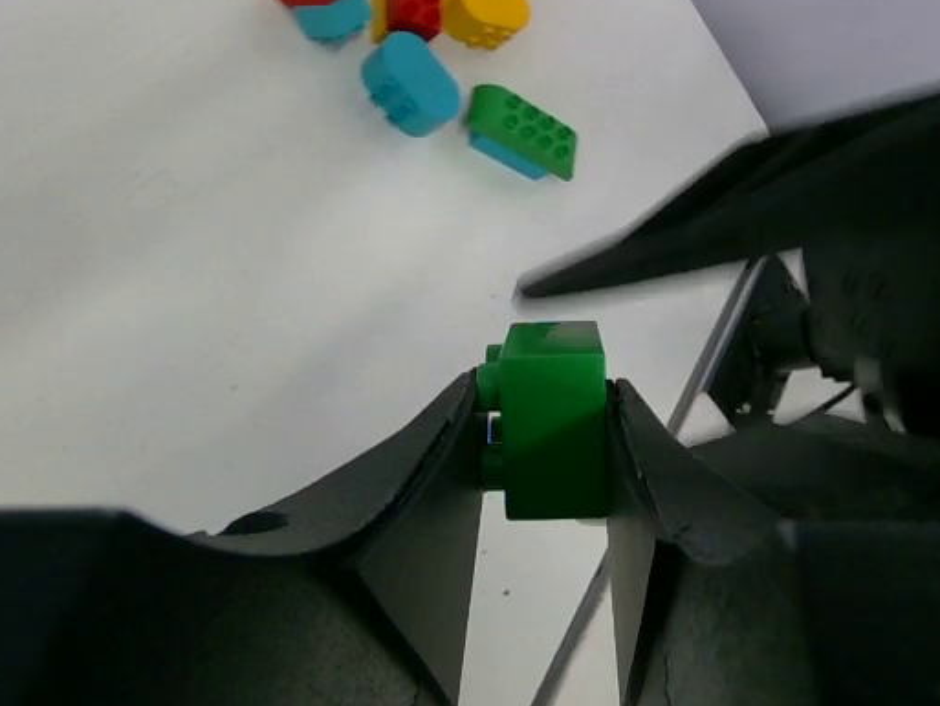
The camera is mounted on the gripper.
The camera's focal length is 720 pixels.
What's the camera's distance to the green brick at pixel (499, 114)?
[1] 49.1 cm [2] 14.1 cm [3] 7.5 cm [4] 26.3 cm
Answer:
1
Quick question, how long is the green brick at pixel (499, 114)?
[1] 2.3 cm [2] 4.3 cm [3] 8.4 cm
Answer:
3
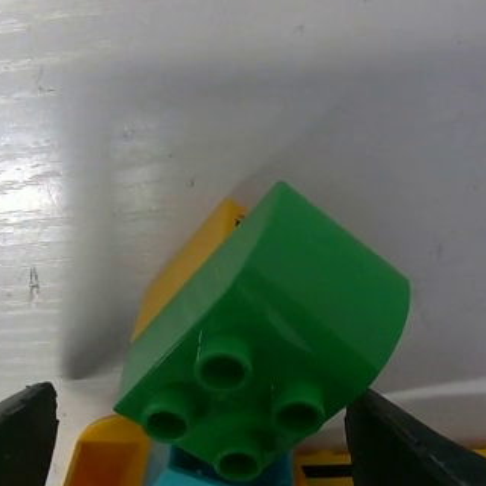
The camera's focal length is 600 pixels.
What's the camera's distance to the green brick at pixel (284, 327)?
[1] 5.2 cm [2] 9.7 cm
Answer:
2
